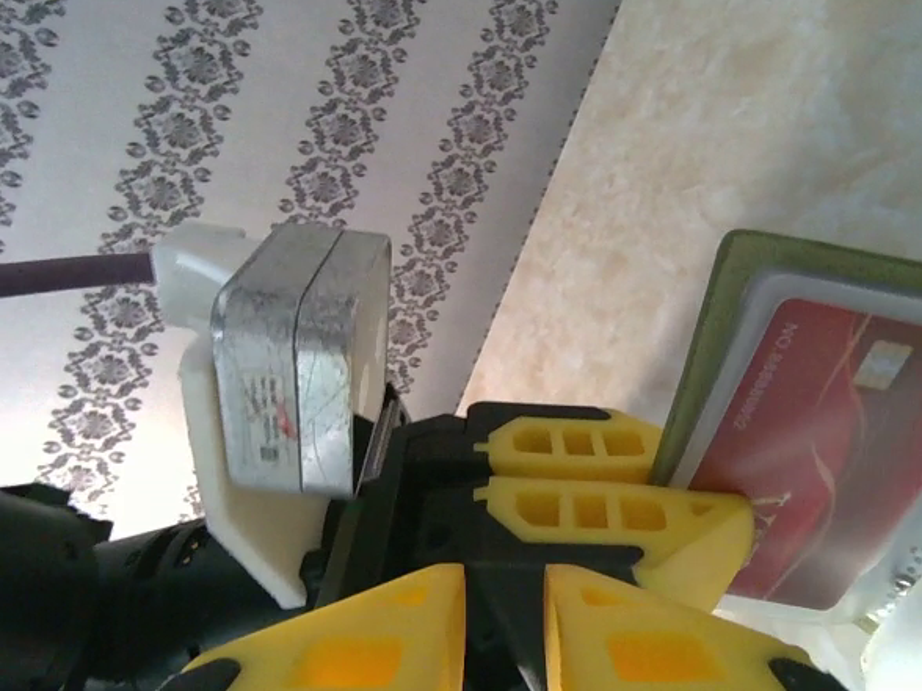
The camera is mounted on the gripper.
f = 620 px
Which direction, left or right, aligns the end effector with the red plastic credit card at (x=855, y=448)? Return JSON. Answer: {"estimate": "right"}
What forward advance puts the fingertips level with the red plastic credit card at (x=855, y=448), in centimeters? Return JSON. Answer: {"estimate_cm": 4.6}
